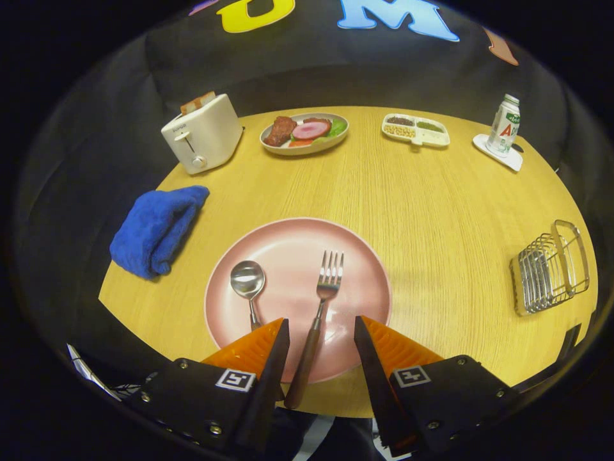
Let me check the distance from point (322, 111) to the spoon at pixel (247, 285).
Approximately 62.9 centimetres.

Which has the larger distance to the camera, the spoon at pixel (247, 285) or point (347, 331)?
The spoon at pixel (247, 285).

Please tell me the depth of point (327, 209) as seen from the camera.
Approximately 29.2 centimetres.

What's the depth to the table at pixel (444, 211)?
Approximately 25.5 centimetres.

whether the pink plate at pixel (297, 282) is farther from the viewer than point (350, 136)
No.

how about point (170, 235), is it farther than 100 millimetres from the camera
Yes.

